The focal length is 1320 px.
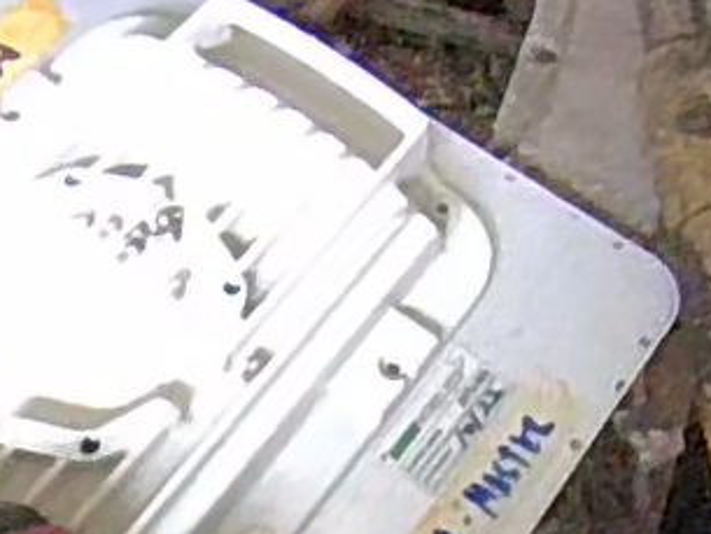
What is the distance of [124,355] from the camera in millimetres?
431

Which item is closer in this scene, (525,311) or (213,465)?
(213,465)

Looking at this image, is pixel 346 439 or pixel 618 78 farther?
pixel 618 78

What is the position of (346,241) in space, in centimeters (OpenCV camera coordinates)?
(-0.3, -0.9, 44.6)

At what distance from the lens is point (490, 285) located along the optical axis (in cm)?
47.7

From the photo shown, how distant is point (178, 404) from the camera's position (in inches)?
16.54

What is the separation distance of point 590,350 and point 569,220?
0.053 m

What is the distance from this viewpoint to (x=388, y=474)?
1.450 feet

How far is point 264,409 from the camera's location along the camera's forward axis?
42.3 cm

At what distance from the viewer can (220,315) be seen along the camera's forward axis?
43.1cm

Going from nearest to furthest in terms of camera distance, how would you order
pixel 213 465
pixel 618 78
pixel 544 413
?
pixel 213 465
pixel 544 413
pixel 618 78

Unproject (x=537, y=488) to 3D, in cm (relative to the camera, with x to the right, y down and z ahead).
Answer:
(6.1, 7.5, 44.3)

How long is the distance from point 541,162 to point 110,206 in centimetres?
16.7

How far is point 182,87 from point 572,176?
15.1cm

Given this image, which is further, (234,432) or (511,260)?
(511,260)

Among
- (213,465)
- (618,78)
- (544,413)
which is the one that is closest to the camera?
(213,465)

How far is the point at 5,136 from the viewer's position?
47.3cm

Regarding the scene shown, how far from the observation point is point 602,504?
0.788 meters

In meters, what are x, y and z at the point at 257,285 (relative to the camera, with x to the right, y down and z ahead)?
(-0.031, 0.006, 0.435)

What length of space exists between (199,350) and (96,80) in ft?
0.375

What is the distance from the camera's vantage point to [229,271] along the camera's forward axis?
437mm

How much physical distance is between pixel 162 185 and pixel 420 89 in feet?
1.689

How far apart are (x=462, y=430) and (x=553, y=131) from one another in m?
0.135
